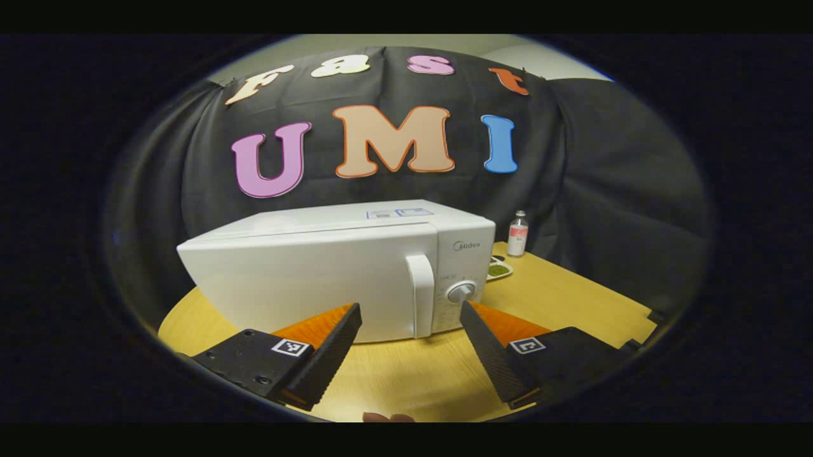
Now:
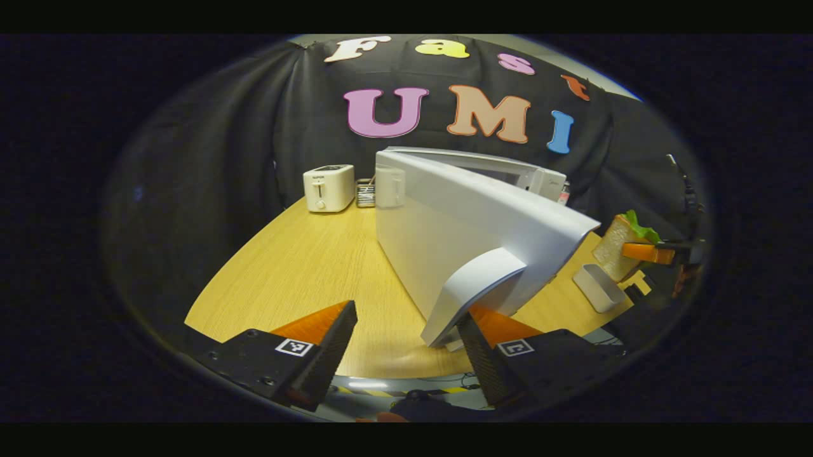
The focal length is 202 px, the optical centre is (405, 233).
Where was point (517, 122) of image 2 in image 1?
[435, 141]
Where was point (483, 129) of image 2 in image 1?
[385, 162]
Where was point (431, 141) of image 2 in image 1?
[325, 193]
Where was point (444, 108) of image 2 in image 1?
[332, 143]
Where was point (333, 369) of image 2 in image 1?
on the gripper
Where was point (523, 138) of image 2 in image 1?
[448, 163]
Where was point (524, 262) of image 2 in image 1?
moved
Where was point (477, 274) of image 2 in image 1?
moved
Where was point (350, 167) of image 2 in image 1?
hidden
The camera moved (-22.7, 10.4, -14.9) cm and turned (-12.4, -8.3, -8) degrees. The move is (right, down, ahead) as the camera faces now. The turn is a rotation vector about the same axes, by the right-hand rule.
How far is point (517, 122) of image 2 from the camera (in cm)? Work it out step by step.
In image 1: (435, 141)
Lens distortion: too large to triangulate
Depth ≈ 58.8 cm
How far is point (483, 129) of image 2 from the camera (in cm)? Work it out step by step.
In image 1: (385, 162)
Lens distortion: too large to triangulate
Depth ≈ 62.8 cm
